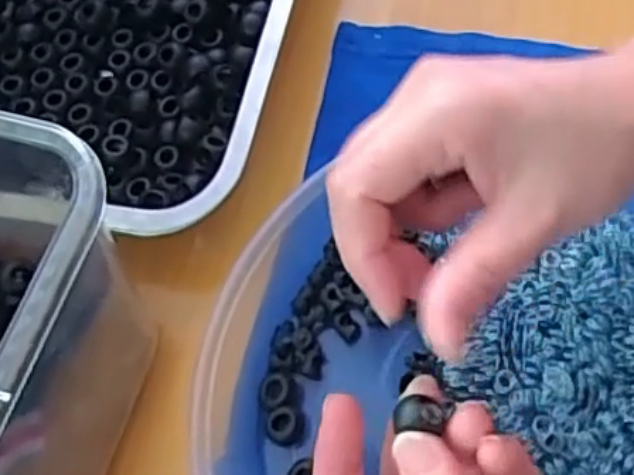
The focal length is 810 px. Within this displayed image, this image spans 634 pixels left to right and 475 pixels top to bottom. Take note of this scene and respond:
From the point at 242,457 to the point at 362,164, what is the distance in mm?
162

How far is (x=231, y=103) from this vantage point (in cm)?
38.2

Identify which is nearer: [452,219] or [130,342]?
[452,219]

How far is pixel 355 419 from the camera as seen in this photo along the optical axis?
0.851 feet

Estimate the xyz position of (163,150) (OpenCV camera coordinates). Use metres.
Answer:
(-0.073, -0.042, 0.390)

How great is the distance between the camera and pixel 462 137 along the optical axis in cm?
22.5

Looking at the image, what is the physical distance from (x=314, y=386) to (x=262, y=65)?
143 mm

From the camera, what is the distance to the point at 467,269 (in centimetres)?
23.0

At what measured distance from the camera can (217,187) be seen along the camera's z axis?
34.7 cm

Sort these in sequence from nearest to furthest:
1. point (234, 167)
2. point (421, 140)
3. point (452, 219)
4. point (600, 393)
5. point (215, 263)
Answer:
point (421, 140) < point (452, 219) < point (600, 393) < point (234, 167) < point (215, 263)

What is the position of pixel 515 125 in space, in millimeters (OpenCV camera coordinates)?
(57, -32, 228)

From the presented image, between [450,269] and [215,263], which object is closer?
[450,269]

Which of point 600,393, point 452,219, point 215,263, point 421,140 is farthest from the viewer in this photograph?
point 215,263

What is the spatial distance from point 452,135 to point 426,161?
11mm

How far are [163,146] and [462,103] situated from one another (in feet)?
0.654

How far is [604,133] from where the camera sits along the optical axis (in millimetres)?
237

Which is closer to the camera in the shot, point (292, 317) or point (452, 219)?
point (452, 219)

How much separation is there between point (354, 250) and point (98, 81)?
0.783 feet

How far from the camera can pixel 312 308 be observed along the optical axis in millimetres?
356

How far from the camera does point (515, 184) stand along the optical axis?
0.236 meters

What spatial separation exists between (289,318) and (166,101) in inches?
5.08

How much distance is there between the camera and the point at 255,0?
0.415m

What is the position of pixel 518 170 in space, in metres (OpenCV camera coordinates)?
(0.059, -0.020, 0.234)
